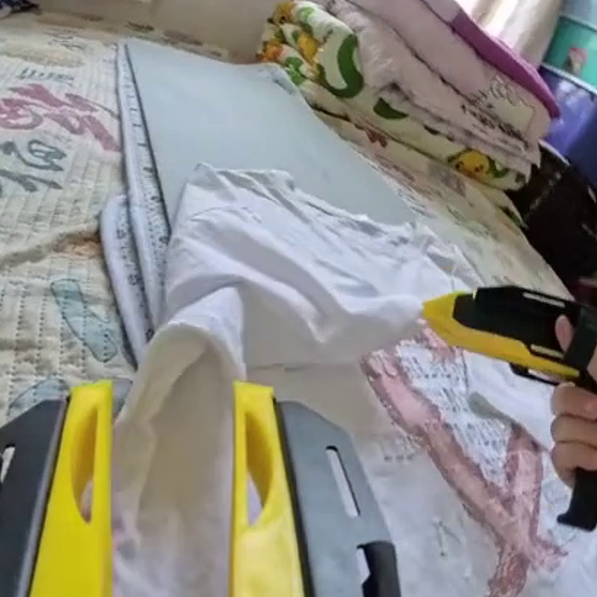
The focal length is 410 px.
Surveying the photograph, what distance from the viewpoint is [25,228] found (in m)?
0.273

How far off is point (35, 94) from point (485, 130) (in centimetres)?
127.0

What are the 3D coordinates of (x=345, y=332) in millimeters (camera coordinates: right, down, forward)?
(29, 20, 259)

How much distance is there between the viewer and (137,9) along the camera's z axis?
1.305 meters

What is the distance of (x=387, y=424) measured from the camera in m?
0.272

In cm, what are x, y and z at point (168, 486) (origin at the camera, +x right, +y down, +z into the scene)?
(-5.7, 8.7, 17.0)

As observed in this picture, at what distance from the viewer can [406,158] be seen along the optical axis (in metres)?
1.209

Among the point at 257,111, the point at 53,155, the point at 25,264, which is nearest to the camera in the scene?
the point at 25,264

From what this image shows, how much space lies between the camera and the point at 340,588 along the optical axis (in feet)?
0.207

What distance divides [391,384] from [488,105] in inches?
49.24

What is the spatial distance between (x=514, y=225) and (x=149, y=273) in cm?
150.1

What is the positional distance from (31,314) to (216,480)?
0.157m

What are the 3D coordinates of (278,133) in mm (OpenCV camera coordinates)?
(-23, -286, 702)

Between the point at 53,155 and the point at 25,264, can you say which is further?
the point at 53,155

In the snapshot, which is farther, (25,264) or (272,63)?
(272,63)

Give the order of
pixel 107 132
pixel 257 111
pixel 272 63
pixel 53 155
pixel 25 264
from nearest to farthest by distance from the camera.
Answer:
pixel 25 264 → pixel 53 155 → pixel 107 132 → pixel 257 111 → pixel 272 63

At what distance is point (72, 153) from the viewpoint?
1.246 ft

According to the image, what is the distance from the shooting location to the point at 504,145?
1.309m

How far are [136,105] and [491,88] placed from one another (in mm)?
1114

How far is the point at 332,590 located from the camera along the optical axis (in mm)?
62

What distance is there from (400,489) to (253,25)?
5.682 feet

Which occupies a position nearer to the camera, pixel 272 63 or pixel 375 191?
pixel 375 191

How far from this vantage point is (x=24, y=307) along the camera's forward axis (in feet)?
0.720
